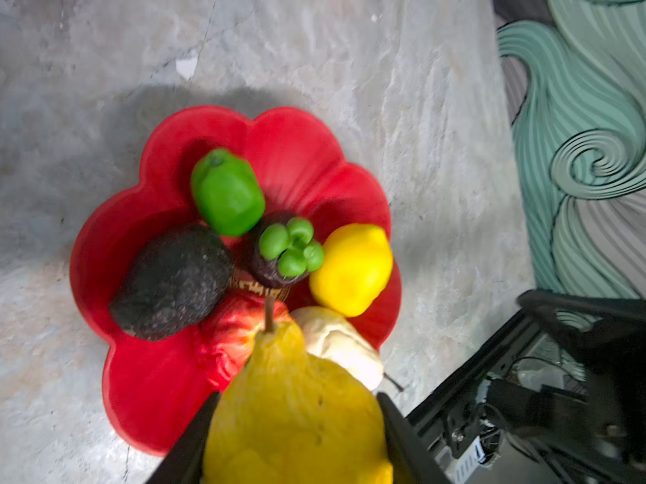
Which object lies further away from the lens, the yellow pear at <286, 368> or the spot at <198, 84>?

The spot at <198, 84>

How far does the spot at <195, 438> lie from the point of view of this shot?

Roughly 69 mm

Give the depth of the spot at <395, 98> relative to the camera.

Roughly 362 mm

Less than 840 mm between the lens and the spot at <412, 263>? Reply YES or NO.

YES

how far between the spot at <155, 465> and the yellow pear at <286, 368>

Roughly 36 mm

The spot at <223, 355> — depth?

Roughly 156 mm

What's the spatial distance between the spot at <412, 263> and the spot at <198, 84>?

Roughly 303 mm

